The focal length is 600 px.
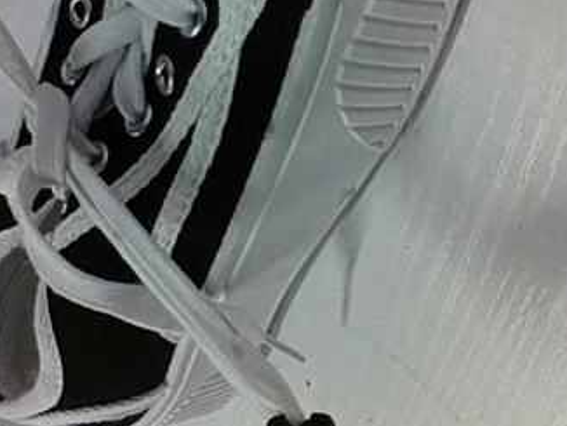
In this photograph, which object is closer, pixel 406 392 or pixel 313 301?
pixel 406 392

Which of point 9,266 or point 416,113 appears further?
point 9,266

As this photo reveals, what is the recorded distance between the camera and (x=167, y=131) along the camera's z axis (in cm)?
12.2

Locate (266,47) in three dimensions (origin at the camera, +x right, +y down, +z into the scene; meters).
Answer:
(-0.003, -0.029, 0.104)

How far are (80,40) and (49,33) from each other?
21 millimetres

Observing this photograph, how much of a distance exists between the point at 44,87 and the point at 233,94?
5.0cm

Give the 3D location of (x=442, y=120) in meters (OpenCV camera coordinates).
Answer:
(0.034, -0.019, 0.125)

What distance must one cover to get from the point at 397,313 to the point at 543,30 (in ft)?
0.258

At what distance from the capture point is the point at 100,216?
4.64 inches

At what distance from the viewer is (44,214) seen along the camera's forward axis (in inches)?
5.25

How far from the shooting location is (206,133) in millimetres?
115

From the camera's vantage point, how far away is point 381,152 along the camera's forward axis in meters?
0.132

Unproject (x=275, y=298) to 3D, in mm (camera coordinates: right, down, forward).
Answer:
(-2, 23, 158)

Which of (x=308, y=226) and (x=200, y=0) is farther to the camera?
(x=308, y=226)

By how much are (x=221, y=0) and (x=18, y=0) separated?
0.983 feet

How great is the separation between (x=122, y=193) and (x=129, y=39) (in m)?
0.035

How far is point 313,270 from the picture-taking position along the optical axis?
0.170 metres

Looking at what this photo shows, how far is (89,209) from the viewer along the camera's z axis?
0.120 metres

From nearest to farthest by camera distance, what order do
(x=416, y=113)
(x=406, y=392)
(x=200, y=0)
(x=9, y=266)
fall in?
(x=200, y=0) < (x=416, y=113) < (x=406, y=392) < (x=9, y=266)

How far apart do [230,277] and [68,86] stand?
0.062m

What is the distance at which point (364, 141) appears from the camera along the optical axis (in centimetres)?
12.4

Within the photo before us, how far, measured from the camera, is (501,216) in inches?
4.69

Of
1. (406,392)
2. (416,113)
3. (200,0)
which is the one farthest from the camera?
(406,392)
